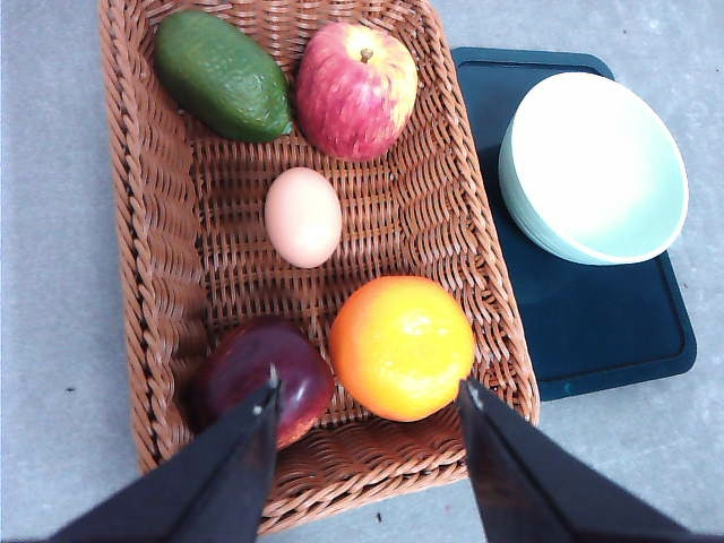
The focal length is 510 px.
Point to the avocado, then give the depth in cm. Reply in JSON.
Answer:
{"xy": [223, 76], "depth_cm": 27.5}

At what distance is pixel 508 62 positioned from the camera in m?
0.419

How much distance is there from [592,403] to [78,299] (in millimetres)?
333

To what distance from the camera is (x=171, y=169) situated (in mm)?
283

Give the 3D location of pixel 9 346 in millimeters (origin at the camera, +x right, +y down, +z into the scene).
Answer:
(-190, 39, 267)

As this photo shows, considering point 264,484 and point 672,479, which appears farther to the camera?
point 672,479

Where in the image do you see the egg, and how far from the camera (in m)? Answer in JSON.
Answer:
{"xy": [303, 216], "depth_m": 0.280}

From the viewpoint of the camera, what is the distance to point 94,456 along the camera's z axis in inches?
10.41

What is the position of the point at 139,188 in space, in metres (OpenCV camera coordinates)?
(-0.112, -0.039, 0.244)

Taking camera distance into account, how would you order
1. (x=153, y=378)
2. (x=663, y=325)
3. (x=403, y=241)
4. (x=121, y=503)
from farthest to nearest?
(x=663, y=325), (x=403, y=241), (x=153, y=378), (x=121, y=503)

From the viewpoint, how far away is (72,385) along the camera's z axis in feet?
0.887

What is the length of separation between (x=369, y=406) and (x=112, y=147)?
0.178 metres

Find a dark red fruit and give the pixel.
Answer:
(263,379)

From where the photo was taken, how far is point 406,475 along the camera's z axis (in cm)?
24.7

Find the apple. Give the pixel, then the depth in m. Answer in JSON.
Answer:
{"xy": [356, 89], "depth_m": 0.277}

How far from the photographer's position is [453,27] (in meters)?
0.418

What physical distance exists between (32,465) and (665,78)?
1.852ft

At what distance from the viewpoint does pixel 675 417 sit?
0.380m

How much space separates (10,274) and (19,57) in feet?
0.444

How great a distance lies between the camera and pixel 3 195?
11.23 inches

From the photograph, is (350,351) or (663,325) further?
(663,325)
